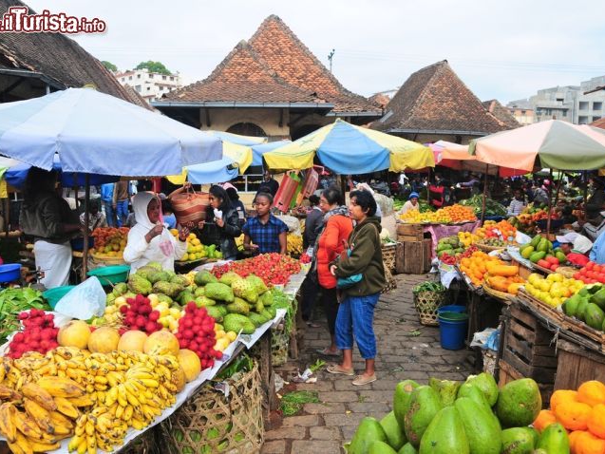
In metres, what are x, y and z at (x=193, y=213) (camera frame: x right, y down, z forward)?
(-1.69, -0.21, 7.69)

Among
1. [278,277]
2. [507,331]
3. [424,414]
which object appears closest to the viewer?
[424,414]

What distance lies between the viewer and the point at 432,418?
1883 millimetres

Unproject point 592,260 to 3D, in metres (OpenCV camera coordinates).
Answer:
(3.60, 0.42, 6.14)

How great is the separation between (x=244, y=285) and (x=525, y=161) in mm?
4161

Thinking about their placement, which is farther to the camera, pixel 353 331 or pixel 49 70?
pixel 49 70

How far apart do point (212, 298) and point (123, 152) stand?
1.41 meters

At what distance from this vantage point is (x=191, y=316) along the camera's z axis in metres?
3.60

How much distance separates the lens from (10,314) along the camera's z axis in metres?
3.95

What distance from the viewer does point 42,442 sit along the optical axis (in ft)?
7.94

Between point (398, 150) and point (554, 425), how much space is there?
6.72 m

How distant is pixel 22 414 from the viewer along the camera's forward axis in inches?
97.9

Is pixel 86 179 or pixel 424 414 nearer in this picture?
pixel 424 414

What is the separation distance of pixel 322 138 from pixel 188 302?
4.95 metres

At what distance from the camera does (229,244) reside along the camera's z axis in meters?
7.20

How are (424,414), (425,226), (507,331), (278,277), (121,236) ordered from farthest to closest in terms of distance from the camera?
(425,226) → (121,236) → (278,277) → (507,331) → (424,414)

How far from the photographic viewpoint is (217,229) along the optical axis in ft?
24.5

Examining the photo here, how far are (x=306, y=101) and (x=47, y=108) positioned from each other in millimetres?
12495

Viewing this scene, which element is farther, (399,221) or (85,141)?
(399,221)

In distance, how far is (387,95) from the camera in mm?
45043

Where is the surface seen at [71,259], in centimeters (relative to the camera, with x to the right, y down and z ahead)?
(-302, 43, 653)

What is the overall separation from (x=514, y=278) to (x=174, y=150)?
13.9 feet

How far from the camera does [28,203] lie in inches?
240
